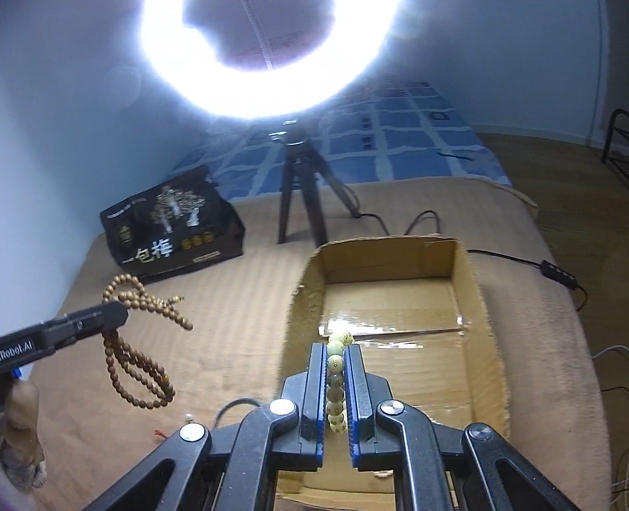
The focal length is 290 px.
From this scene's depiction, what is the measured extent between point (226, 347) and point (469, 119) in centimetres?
167.5

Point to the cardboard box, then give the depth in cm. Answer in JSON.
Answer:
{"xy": [398, 278], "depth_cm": 33.7}

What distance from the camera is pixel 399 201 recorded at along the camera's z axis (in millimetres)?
459

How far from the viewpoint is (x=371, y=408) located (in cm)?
7.6

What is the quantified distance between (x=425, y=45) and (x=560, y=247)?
3.812 ft

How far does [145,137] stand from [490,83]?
1.655 metres

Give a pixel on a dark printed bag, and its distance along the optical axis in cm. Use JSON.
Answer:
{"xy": [173, 236], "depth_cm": 41.9}

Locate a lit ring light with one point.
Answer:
(272, 34)

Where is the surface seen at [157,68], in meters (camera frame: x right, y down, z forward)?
(-0.184, -0.218, 0.244)

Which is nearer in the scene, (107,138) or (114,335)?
(114,335)

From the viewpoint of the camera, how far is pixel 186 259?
0.437 meters

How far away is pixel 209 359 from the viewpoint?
1.057ft

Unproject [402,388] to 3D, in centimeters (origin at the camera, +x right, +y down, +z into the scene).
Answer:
(8.3, 12.6, 24.4)

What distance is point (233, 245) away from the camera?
436 millimetres

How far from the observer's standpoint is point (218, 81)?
0.264 meters

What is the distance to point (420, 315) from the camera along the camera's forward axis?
29.5cm

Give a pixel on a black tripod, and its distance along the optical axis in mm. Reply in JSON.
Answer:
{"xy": [308, 194], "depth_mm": 340}

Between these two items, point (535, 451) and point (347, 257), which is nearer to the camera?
point (535, 451)

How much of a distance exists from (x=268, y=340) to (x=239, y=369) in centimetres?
4.9

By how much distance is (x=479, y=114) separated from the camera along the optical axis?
1304mm

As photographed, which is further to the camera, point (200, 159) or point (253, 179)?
point (200, 159)

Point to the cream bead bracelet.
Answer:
(337, 386)
